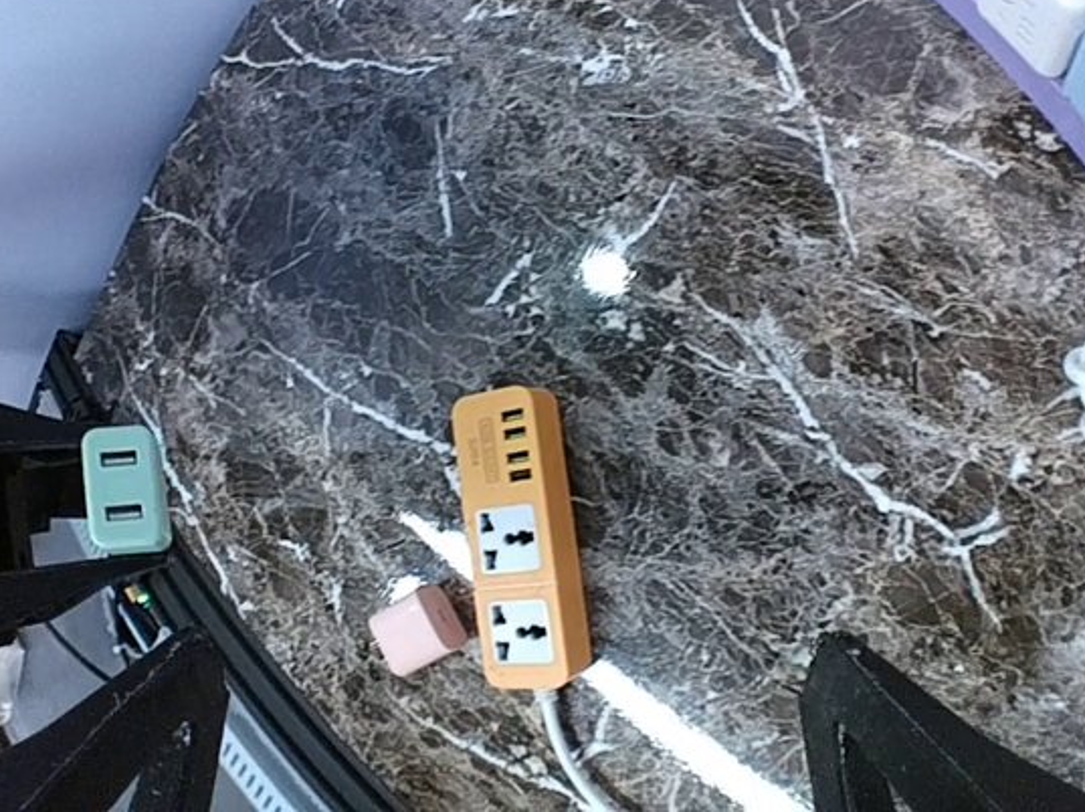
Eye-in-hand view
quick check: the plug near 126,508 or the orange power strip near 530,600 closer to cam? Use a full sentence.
Of the plug near 126,508 and the orange power strip near 530,600, nearest the camera position is the plug.
